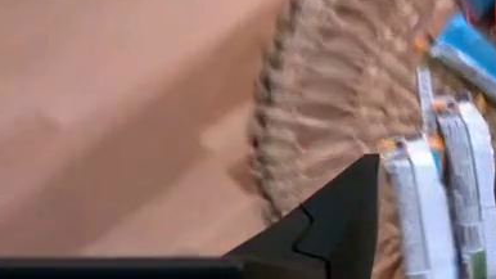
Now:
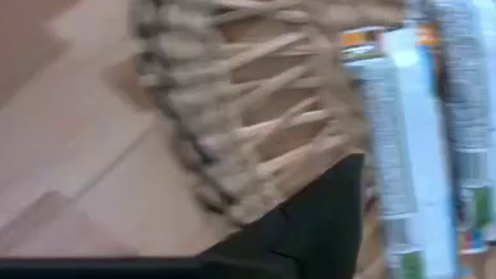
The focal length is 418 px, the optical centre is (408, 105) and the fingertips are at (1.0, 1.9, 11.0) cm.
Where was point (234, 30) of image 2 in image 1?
[309, 142]
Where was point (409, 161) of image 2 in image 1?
[424, 230]
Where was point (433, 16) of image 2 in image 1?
[440, 129]
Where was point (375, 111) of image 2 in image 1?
[401, 195]
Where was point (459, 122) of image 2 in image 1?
[459, 203]
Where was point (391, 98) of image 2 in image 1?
[411, 185]
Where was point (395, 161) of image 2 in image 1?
[414, 230]
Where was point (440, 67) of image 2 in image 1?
[445, 164]
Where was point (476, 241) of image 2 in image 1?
out of view
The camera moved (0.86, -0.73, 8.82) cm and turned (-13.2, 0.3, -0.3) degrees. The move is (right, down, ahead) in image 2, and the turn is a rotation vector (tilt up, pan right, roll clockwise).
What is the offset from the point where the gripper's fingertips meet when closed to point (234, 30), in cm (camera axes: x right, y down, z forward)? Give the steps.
In image 1: (309, 142)
Lens distortion: small
Without the rotation = (309, 142) rotated by (13.2, -0.3, 0.3) degrees = (306, 45)
Parallax in x = 306 − 234 = 72 px
Pixels from centre = 306 − 408 = -102 px
Depth = (focal length × move right − pixels from centre × move ahead) ÷ parallax = (418 × 0.86 − (-102) × 8.82) ÷ 72 = (359.48 − (-899.64)) ÷ 72 = 1259.12 ÷ 72 = 17.5 cm
Right of the camera = (x − centre x) × depth ÷ focal length = (234 − 408) × 17.5 ÷ 418 = -7.3 cm
Down from the camera = (y − centre y) × depth ÷ focal length = (30 − 105) × 17.5 ÷ 418 = -3.1 cm
From the fingertips = (right, down, depth) − fingertips = (-7.3, -3.1, 17.5) − (1.0, 1.9, 11.0) = (-8.3, -5.0, 6.5) cm
Is that point where the fingertips would close? no
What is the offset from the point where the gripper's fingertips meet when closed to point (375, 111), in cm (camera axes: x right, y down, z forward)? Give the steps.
In image 1: (401, 195)
Lens distortion: small
Without the rotation = (401, 195) rotated by (13.2, -0.3, 0.3) degrees = (399, 97)
Parallax in x = 399 − 375 = 24 px
Pixels from centre = 399 − 408 = -9 px
Depth = (focal length × move right − pixels from centre × move ahead) ÷ parallax = (418 × 0.86 − (-9) × 8.82) ÷ 24 = (359.48 − (-79.38)) ÷ 24 = 438.86 ÷ 24 = 18.3 cm
Right of the camera = (x − centre x) × depth ÷ focal length = (375 − 408) × 18.3 ÷ 418 = -1.4 cm
Down from the camera = (y − centre y) × depth ÷ focal length = (111 − 105) × 18.3 ÷ 418 = 0.3 cm
From the fingertips = (right, down, depth) − fingertips = (-1.4, 0.3, 18.3) − (1.0, 1.9, 11.0) = (-2.4, -1.6, 7.3) cm
Is that point where the fingertips would close? no
